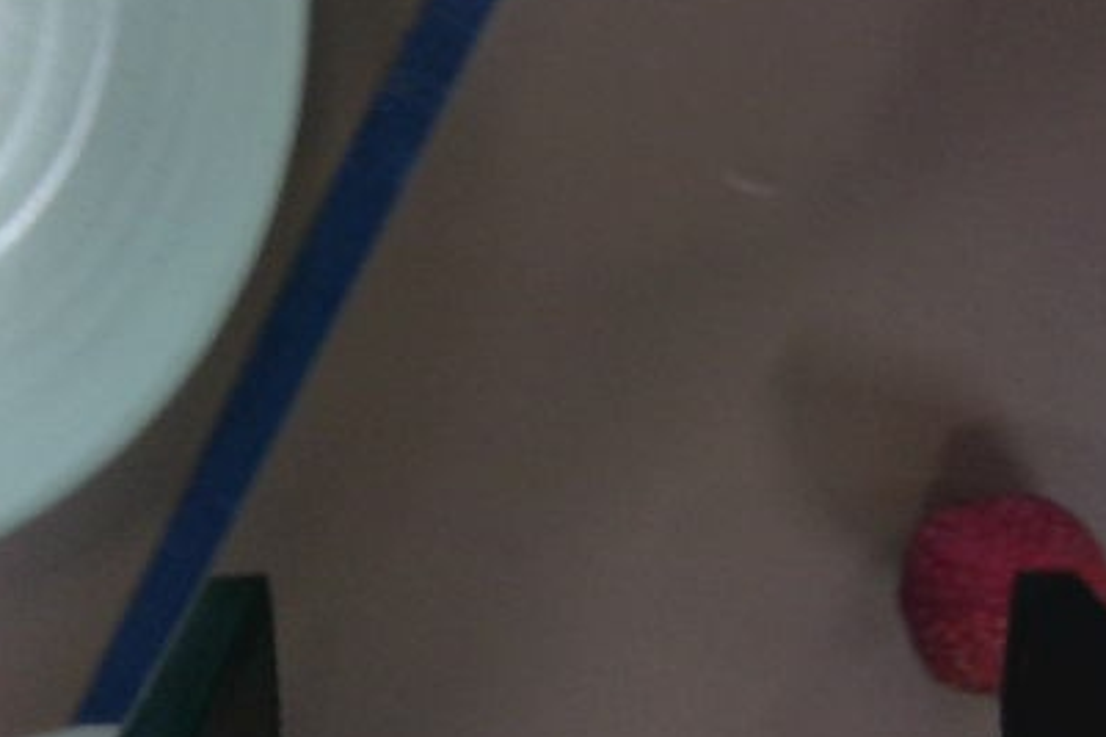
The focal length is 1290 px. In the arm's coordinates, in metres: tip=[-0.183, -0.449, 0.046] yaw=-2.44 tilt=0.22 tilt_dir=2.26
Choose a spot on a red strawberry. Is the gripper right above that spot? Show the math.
Red strawberry: at (966, 561)
Going straight down, the gripper lands at: (622, 424)
Gap right in the image ≈ 0.048 m
Gap up in the image ≈ -0.009 m
Image right, in the arm's axes = (cos(yaw), sin(yaw)) = (cos(-2.44), sin(-2.44)) = (-0.764, -0.645)
Image up, in the arm's axes = (-sin(yaw), cos(yaw)) = (0.645, -0.764)
Move = gap right · image right + gap up · image up = 0.048 · (-0.764, -0.645) + (-0.009) · (0.645, -0.764) = (-0.042, -0.024) m
Goal = tip + move = (-0.183, -0.449) + (-0.042, -0.024) = (-0.225, -0.473) m
Length of the move = √((-0.042)² + (-0.024)²) = 0.048 m
Lined up (within 0.02 m)? 0.048 ≥ 0.02, so no
